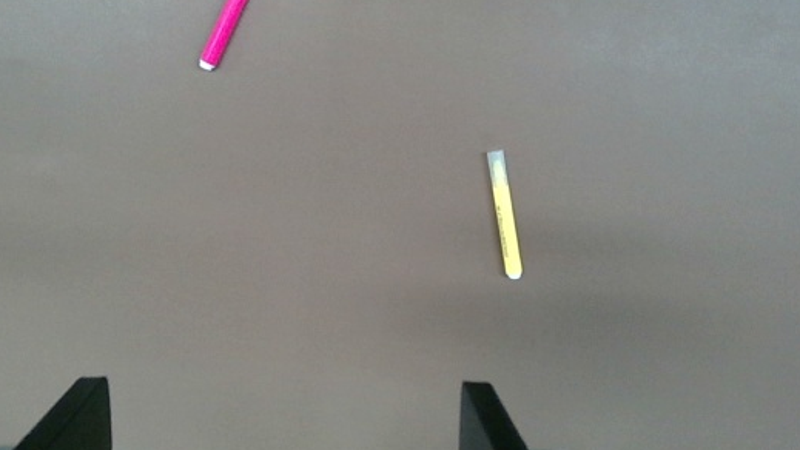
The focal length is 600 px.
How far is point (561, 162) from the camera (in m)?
0.59
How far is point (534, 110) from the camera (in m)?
0.58
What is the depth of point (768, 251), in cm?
60.3
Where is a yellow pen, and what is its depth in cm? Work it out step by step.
Position in the image: (497, 159)
Edge pixels: (494, 151), (515, 277)
Apparent size = √((515 - 494)² + (277 - 151)²) = 128 px
Actual size ≈ 13.2 cm
Distance = focal length × actual size / apparent size = 600 × 13.2 / 128 = 61.9 cm
